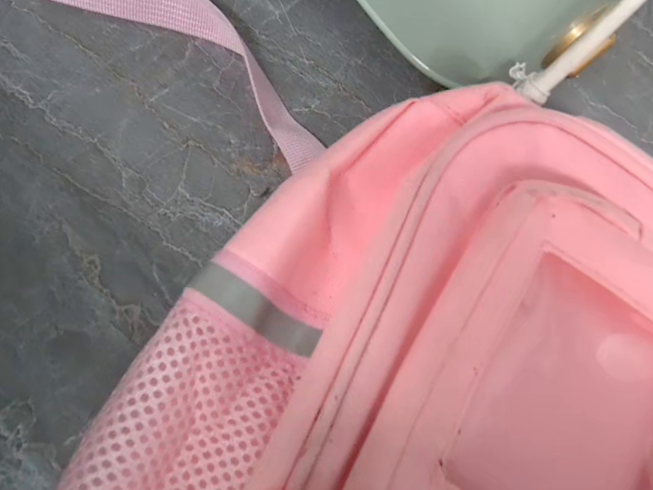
What's the depth to the surface at (471, 71)?
Answer:
about 241mm
Depth reading at the surface at (532, 229)?
Answer:
about 178mm
How far off is the surface at (141, 388) from whoever took this picture?
Answer:
about 154mm
Camera distance of the surface at (222, 356)?
Answer:
about 158mm
Judging from the image, how far is the surface at (532, 229) from the surface at (222, 356)?
Answer:
about 111mm
In the actual world, the surface at (316, 38) is how far from the surface at (587, 168)?
Answer:
about 149mm
is the camera less than 60mm away from the surface at (321, 357)
(yes/no)
Answer:
no
